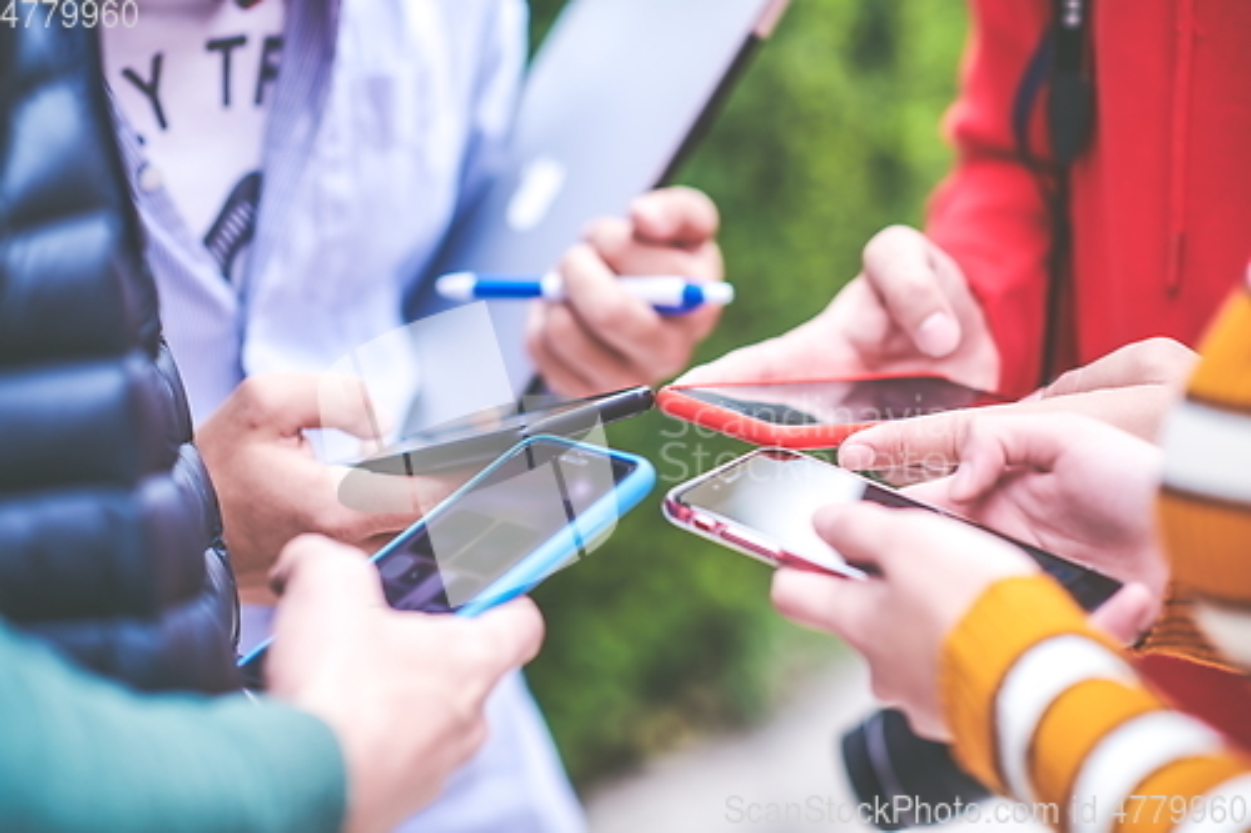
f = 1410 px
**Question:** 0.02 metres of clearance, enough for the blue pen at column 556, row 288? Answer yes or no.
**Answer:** yes

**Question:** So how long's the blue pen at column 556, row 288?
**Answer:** ~0.122 metres

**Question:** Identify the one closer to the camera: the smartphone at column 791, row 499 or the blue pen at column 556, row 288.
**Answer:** the smartphone

